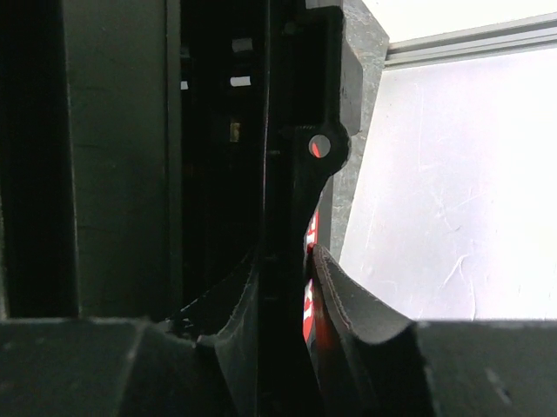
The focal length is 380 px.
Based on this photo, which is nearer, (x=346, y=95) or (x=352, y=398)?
(x=352, y=398)

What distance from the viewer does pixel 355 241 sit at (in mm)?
555

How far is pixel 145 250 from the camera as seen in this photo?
0.343 ft

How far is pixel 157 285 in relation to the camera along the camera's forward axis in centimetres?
10.8

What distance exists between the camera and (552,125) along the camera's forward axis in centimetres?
42.4

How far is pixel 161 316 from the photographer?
0.364 feet

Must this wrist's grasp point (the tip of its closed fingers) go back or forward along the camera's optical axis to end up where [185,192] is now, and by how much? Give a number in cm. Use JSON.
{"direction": "back", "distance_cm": 3.3}

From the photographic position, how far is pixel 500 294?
1.385 ft

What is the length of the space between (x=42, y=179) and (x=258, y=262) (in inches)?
2.29

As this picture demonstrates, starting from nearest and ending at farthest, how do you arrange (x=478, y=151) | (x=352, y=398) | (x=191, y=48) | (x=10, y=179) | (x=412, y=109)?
(x=352, y=398) → (x=10, y=179) → (x=191, y=48) → (x=478, y=151) → (x=412, y=109)

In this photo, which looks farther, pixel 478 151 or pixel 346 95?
pixel 478 151

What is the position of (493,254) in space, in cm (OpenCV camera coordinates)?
(25.6, 5.6, 43.6)

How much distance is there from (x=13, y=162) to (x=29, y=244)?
0.019 m

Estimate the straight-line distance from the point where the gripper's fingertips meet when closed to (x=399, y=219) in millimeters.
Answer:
408

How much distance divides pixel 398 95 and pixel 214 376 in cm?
57.8

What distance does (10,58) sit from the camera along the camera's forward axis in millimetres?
81

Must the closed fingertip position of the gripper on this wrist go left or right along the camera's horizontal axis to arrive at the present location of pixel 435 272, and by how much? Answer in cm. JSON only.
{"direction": "right", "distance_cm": 19.8}

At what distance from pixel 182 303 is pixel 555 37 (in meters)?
0.533

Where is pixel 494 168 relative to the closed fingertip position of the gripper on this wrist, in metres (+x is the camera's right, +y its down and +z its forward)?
(0.265, -0.068, 0.307)

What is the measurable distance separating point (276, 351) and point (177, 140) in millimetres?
68

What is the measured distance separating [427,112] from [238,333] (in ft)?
1.731

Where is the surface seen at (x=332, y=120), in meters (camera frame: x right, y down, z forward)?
(0.014, -0.022, 0.095)

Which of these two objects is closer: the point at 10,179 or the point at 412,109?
the point at 10,179

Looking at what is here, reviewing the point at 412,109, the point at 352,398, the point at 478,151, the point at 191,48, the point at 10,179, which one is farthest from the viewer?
the point at 412,109

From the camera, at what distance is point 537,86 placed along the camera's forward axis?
1.454 feet

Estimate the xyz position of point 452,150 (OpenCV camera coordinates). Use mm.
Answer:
(234, -78, 493)

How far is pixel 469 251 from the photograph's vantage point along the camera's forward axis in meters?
0.454
